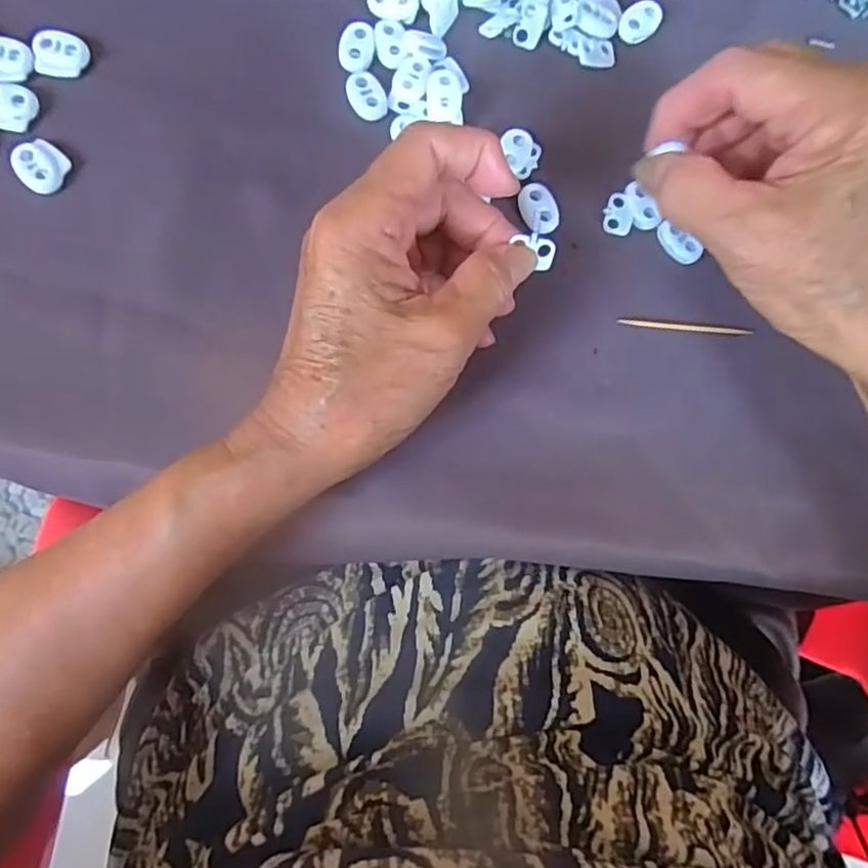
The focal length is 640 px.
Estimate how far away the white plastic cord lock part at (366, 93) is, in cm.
28.1
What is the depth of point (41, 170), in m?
0.264
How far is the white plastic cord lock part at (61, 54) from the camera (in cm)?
27.4
